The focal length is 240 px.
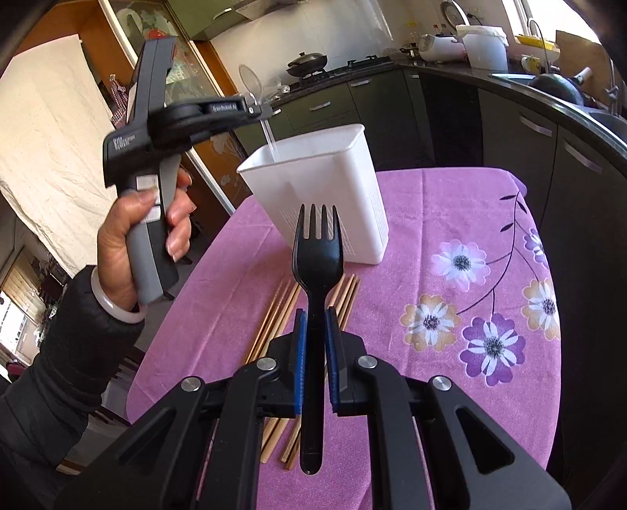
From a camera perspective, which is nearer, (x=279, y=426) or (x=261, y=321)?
(x=279, y=426)

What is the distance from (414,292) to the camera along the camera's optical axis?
0.812 ft

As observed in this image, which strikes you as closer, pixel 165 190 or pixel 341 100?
pixel 165 190

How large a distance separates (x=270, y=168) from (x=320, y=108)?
1.515m

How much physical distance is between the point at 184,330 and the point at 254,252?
184 mm

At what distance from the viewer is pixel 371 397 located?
68 mm

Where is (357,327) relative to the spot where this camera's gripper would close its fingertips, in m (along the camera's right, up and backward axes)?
(0.049, -0.037, -0.121)

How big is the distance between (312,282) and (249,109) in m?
0.180

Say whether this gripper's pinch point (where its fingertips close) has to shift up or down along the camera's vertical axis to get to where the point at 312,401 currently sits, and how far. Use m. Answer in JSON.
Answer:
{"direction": "down", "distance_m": 0.024}

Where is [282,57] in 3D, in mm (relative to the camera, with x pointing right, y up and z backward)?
(-241, 1699, -1501)

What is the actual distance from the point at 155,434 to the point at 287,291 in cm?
27.8

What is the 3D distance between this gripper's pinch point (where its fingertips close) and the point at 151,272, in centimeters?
13.3

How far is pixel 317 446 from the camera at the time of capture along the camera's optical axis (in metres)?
0.077

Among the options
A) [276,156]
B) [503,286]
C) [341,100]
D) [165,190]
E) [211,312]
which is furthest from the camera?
[341,100]

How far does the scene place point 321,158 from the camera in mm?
195

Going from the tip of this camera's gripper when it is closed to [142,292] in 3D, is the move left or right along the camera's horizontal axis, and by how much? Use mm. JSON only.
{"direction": "left", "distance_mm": 135}

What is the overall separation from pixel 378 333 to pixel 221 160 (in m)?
1.495

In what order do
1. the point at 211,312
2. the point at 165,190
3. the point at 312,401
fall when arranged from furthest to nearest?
the point at 211,312 > the point at 165,190 > the point at 312,401

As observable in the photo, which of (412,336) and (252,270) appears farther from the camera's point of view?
(252,270)

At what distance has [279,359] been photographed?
0.087 metres

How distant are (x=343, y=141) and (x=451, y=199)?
19.9 centimetres

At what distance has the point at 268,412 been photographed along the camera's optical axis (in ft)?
0.218

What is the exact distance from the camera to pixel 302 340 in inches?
3.82

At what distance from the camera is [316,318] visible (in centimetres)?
12.1

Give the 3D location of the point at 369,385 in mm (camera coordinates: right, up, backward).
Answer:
(20, -43, -72)

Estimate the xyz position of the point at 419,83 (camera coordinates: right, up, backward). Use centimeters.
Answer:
(62.5, 101.2, -101.8)

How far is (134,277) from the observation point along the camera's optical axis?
155mm
